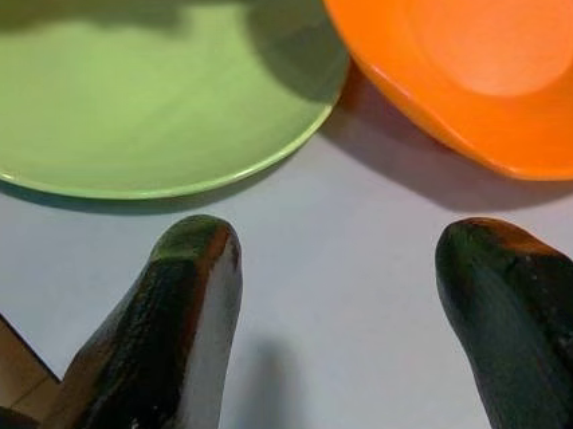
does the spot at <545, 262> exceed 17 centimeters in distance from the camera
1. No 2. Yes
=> 1.
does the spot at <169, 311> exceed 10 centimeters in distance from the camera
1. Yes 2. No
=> 2.
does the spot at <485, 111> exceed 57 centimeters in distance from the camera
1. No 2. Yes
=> 1.
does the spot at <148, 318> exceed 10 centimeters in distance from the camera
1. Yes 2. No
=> 2.
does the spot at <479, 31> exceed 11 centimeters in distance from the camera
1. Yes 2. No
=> 1.
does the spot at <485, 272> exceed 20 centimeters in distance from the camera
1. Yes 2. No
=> 2.
